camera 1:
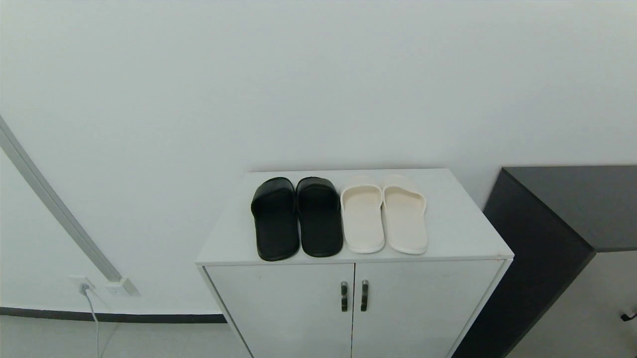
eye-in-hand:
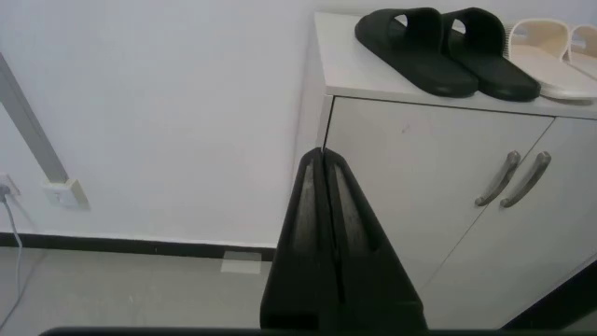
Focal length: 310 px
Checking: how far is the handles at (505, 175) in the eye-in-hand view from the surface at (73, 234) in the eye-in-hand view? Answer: 95.5 centimeters
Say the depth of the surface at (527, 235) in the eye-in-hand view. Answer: 42.7 centimeters
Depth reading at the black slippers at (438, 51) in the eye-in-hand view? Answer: 33.3 centimeters
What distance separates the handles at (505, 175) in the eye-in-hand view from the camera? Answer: 33.6 centimeters
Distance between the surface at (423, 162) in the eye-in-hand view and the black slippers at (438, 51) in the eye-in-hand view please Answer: 12.6 centimeters
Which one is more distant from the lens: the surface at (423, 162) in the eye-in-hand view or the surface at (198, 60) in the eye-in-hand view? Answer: The surface at (198, 60) in the eye-in-hand view
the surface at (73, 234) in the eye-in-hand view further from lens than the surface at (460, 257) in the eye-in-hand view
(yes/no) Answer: Yes
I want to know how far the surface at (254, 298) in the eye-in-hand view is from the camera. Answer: 80.2 centimeters
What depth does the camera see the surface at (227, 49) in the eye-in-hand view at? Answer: 49.9 centimeters
